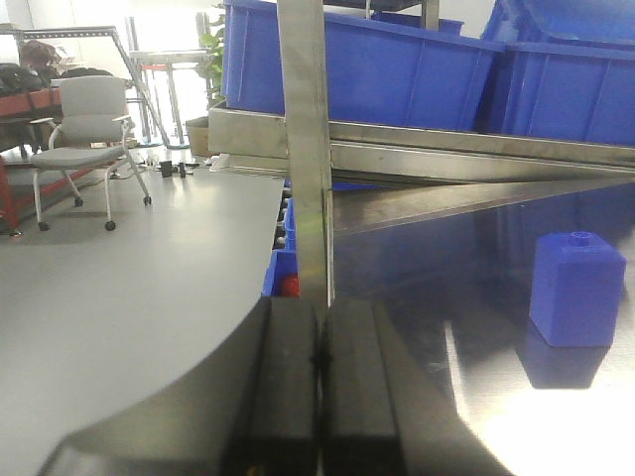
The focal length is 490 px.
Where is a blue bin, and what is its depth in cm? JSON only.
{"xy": [557, 91], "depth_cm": 79.2}
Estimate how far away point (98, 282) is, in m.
2.14
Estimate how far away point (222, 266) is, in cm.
220.1
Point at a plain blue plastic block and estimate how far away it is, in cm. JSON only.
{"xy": [578, 268], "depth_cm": 33.1}
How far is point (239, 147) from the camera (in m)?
0.78
